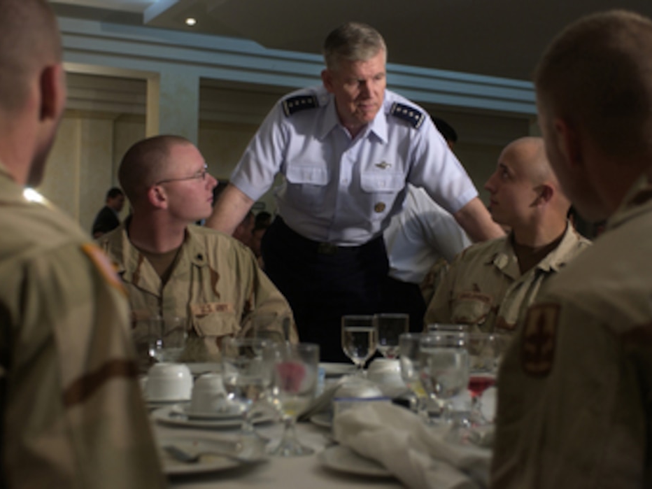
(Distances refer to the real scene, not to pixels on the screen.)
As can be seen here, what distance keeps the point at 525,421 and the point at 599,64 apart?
48 cm

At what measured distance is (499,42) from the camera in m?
7.74

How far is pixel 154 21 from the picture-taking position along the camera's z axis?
7.51 m

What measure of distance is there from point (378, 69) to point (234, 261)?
88 cm

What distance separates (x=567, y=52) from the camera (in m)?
1.13

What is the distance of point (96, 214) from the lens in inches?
532

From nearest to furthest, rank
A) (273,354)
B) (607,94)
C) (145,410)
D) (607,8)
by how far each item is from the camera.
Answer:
(145,410)
(607,94)
(273,354)
(607,8)

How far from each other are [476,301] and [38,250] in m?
2.22

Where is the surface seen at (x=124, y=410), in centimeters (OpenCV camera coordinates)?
(-21, 17, 85)

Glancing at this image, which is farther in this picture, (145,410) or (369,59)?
(369,59)

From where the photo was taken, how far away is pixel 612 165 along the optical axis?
111 centimetres

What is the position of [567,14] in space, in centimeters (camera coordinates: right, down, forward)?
(202, -193, 688)

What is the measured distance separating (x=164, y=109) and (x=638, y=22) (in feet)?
25.3

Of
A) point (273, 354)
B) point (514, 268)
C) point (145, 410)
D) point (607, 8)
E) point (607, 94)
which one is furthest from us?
point (607, 8)

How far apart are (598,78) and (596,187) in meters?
0.15

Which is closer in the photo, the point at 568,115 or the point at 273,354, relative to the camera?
the point at 568,115

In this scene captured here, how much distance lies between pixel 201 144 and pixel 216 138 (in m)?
0.27

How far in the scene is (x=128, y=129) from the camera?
13.5 m

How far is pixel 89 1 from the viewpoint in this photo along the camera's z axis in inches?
285

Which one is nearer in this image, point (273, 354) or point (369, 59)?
point (273, 354)

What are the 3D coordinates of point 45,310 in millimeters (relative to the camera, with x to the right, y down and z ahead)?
(-279, 65, 815)

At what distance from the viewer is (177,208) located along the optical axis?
111 inches

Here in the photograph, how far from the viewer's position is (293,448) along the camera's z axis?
4.34ft
